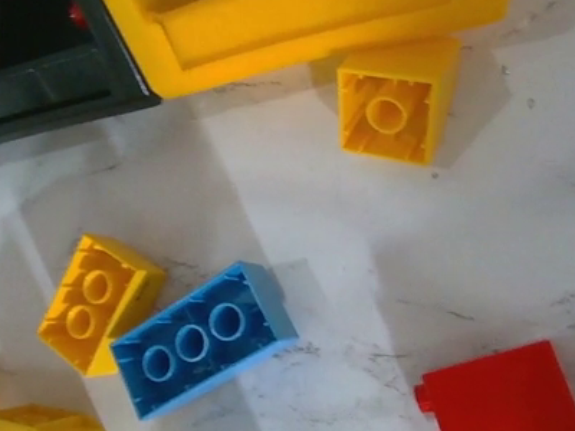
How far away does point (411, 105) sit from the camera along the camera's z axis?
0.604ft

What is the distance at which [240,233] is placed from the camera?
222 millimetres

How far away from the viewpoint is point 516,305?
0.597 ft

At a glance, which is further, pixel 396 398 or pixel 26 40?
pixel 26 40

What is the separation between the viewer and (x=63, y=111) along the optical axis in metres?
0.22

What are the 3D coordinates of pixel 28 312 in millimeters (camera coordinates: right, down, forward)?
(-122, 45, 255)

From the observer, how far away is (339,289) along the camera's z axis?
204 millimetres

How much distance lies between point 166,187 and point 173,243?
0.080 ft

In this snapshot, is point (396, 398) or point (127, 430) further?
point (127, 430)

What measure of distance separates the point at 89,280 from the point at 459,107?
0.497 feet

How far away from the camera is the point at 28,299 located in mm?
257

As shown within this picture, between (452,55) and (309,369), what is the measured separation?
0.12 metres

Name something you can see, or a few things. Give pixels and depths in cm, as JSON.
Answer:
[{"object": "tilted yellow brick", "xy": [99, 302], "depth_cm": 21.4}, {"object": "square yellow brick", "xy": [397, 99], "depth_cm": 18.4}, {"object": "long blue brick", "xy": [203, 338], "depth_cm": 20.5}, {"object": "yellow bin", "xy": [301, 10], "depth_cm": 18.3}]

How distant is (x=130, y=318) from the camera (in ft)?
0.71

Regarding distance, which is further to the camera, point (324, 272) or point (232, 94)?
point (232, 94)

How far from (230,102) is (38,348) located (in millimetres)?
141

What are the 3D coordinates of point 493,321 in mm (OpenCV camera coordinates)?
(66, 34, 184)

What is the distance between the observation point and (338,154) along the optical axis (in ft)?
0.70
